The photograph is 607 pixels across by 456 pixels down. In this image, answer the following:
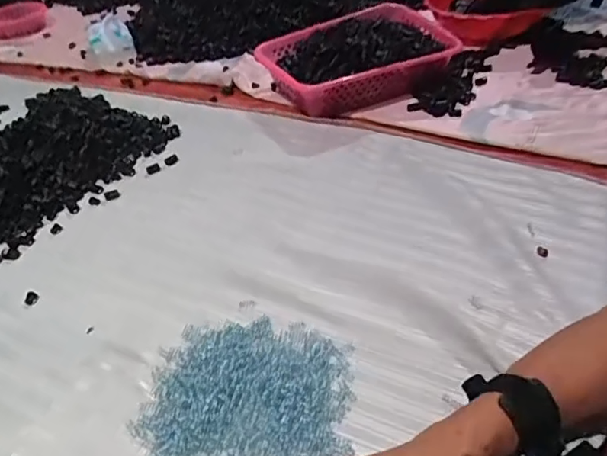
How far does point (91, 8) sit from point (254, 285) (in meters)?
1.252

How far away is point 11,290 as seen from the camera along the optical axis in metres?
0.591

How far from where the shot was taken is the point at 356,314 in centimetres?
52.5

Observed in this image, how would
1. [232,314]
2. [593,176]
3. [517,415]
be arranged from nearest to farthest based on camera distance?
[517,415], [232,314], [593,176]

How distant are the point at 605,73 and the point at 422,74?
0.328 m

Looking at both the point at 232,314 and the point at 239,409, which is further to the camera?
the point at 232,314

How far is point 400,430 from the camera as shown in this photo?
0.432m

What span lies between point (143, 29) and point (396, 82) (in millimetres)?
632

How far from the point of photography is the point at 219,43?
3.484ft

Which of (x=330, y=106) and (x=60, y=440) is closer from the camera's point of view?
(x=60, y=440)

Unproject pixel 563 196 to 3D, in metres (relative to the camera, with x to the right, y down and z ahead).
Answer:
(0.325, -0.040, 0.655)

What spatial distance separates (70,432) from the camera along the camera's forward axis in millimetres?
451

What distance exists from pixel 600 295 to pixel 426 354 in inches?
7.48

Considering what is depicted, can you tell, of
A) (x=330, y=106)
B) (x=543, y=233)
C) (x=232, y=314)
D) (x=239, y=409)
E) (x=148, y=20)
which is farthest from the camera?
(x=148, y=20)

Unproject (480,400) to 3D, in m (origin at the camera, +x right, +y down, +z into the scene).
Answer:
(0.122, 0.119, 0.363)

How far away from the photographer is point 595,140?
0.755m

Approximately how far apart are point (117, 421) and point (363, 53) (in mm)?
635

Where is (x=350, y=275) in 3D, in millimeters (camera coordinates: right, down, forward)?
(50, 51, 561)

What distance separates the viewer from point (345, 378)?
18.45 inches

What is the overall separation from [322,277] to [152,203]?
0.285 metres

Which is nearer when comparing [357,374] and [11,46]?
[357,374]

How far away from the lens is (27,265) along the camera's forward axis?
24.53 inches

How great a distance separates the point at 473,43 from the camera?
1.035 metres
